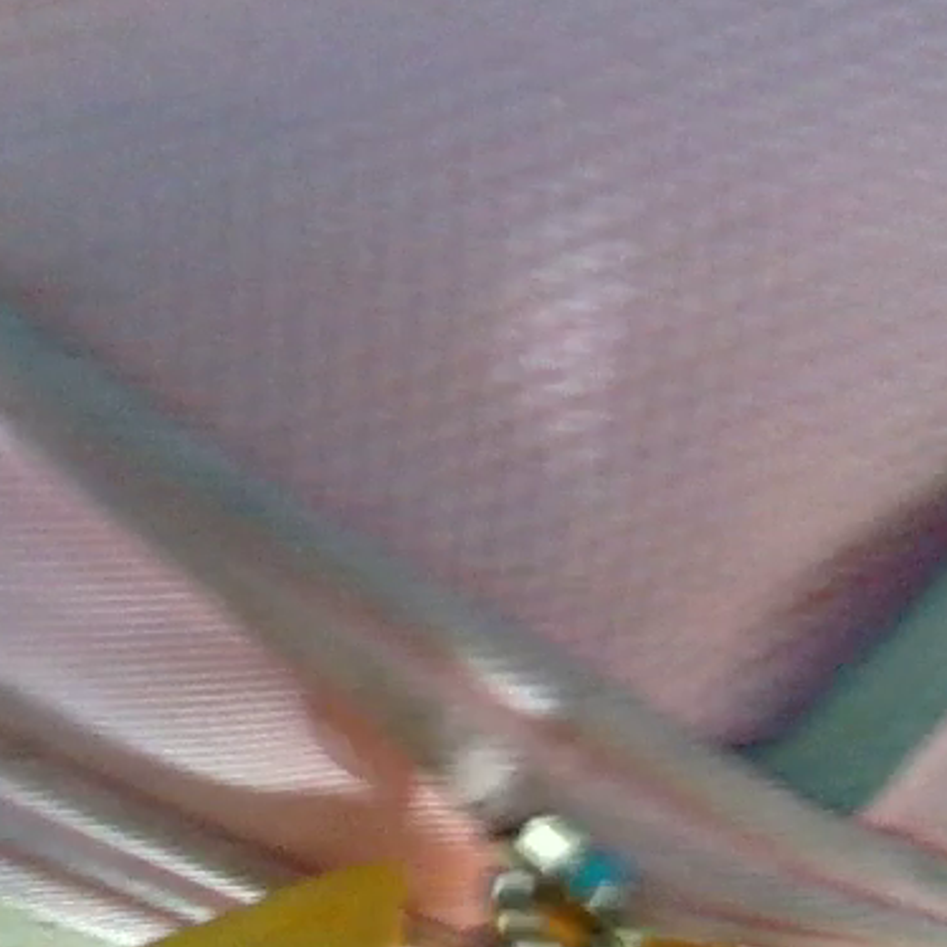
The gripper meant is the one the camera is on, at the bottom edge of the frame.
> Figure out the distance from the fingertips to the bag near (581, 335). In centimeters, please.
5.6 centimetres
